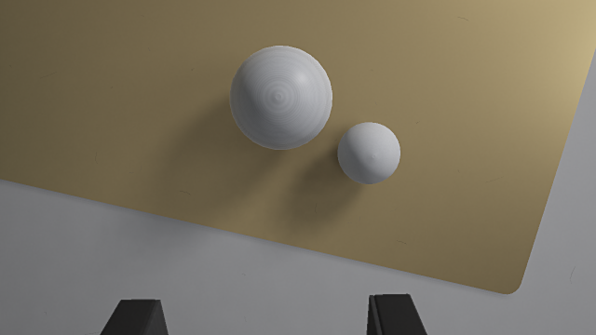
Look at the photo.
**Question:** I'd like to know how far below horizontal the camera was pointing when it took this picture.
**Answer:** 83°

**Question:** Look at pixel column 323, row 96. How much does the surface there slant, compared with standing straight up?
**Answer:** 34°

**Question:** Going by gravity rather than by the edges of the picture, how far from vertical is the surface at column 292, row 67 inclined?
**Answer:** 54°

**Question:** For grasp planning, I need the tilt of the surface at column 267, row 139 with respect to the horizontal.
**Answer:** 54°

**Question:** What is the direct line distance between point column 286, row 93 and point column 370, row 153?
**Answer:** 6.8 cm

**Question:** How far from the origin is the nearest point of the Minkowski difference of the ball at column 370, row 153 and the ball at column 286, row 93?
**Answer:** 1.6 cm

